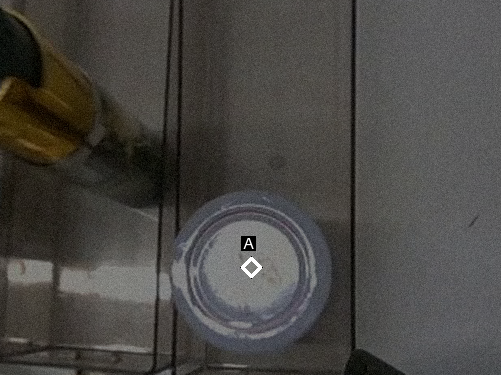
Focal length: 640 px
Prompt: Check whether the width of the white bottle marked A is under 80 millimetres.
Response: yes

